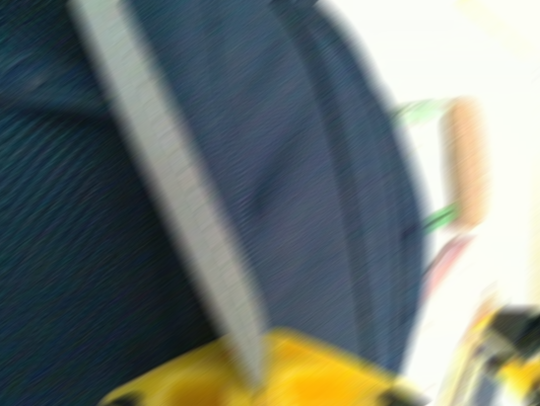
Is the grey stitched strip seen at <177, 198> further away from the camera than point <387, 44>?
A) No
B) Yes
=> A
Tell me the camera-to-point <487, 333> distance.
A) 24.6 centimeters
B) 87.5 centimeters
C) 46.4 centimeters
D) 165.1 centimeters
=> C
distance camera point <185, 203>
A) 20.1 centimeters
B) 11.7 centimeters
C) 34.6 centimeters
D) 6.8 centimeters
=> D
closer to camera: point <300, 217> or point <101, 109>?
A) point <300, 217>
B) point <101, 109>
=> B
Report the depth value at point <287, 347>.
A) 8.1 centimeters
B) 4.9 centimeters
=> A
